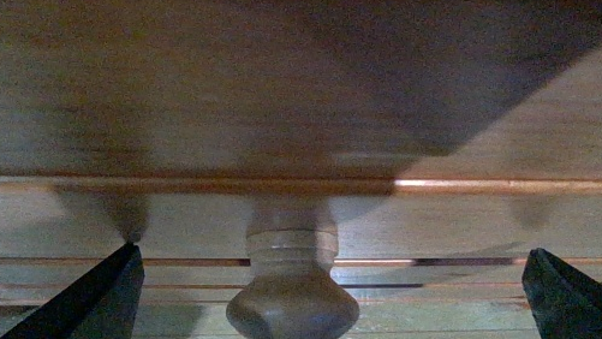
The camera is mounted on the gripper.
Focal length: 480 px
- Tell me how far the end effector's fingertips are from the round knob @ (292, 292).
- Something like 12 millimeters.
